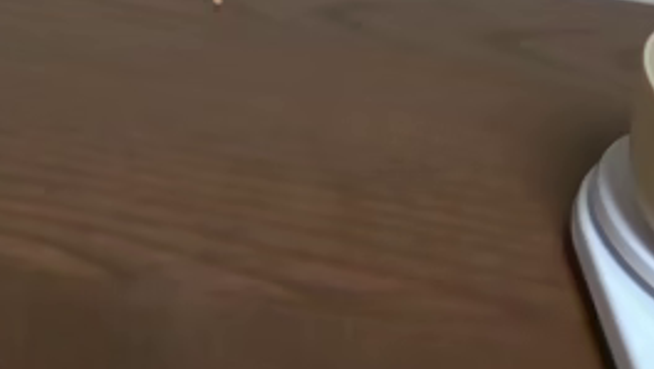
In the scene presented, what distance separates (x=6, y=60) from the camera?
0.417 metres

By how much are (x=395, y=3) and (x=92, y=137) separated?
25.0cm

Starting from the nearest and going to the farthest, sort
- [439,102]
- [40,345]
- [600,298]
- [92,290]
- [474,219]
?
[40,345] → [92,290] → [600,298] → [474,219] → [439,102]

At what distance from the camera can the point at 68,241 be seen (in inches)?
12.92

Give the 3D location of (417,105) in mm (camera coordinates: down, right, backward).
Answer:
(-45, 51, -450)

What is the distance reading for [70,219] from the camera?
337mm

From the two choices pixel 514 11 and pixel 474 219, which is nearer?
pixel 474 219

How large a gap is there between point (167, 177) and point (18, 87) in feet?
0.317

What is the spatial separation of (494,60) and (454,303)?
0.221 m

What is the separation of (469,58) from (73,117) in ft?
0.809

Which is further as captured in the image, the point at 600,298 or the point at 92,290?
the point at 600,298

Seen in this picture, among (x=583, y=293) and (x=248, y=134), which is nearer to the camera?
(x=583, y=293)

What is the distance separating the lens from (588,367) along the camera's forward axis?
0.322 m

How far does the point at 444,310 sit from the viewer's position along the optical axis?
33.4 centimetres

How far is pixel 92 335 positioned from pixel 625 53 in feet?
1.354

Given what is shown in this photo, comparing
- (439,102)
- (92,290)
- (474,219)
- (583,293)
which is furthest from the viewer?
(439,102)

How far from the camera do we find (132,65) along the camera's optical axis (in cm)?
43.2

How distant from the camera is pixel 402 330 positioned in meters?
0.322

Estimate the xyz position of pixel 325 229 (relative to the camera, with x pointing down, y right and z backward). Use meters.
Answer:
(0.019, 0.000, -0.358)

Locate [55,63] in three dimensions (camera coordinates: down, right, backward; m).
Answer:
(-0.064, -0.141, -0.422)

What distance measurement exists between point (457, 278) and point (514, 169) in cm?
9.4

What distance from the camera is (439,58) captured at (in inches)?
19.65

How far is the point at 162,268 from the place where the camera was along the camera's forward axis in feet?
1.066
